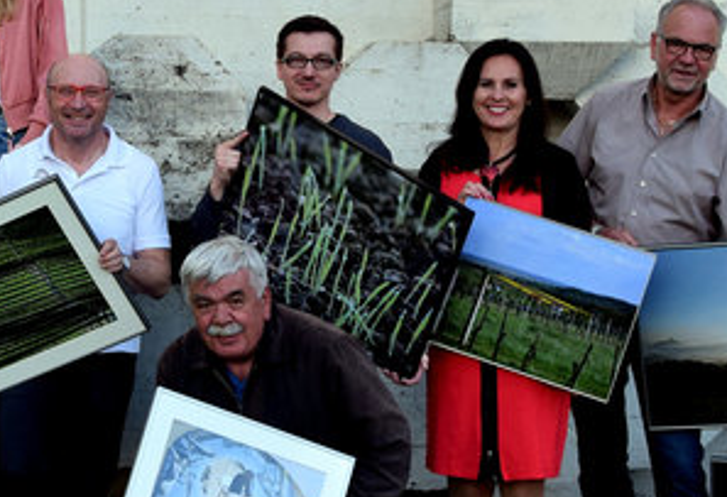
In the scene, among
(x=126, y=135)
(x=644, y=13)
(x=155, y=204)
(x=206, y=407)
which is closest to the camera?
(x=206, y=407)

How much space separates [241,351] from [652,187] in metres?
1.50

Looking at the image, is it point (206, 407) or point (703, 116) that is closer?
point (206, 407)

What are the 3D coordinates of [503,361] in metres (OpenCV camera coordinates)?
(0.41, 0.33, 4.12)

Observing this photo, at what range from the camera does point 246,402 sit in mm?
3779

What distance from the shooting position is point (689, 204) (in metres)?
4.44

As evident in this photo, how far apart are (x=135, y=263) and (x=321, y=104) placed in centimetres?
78

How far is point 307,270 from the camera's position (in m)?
4.12

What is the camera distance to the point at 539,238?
412 cm

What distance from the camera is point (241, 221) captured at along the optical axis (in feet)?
13.5

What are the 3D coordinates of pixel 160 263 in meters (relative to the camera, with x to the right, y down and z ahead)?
(-0.62, 0.04, 4.22)

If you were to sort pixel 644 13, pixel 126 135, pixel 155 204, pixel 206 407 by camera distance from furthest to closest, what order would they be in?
pixel 644 13 → pixel 126 135 → pixel 155 204 → pixel 206 407

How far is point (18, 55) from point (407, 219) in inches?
61.5

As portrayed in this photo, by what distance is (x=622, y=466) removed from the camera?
4.84 metres

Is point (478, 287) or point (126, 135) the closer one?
point (478, 287)

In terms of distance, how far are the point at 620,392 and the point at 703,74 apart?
1027mm

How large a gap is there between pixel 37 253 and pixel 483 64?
1.43m

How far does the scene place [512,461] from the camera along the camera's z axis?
4.15 metres

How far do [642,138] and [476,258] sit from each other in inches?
29.4

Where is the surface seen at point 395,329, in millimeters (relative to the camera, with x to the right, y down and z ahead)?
(93, 238, 4108)

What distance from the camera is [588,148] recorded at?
4.63 m

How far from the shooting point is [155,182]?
14.1ft

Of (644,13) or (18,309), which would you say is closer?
(18,309)
